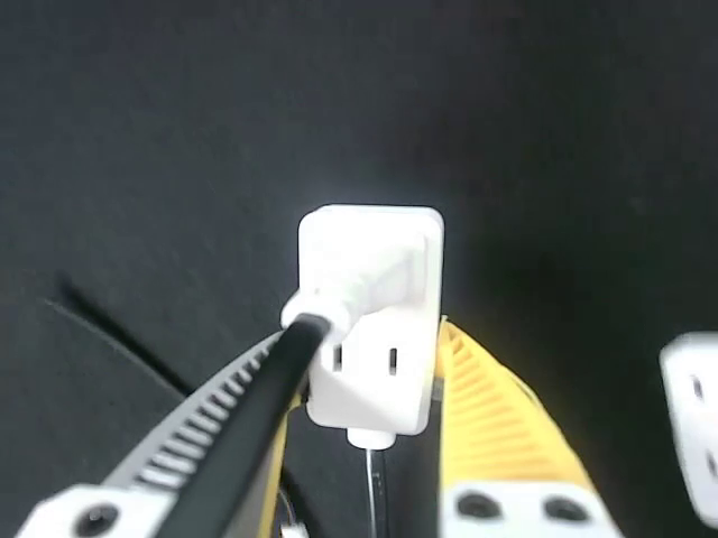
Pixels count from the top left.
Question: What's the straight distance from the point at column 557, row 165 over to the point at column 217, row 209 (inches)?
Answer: About 5 inches, straight-line.

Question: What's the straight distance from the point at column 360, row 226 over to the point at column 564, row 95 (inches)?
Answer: About 4 inches, straight-line.

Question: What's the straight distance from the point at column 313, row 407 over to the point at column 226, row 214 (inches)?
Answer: About 3 inches, straight-line.

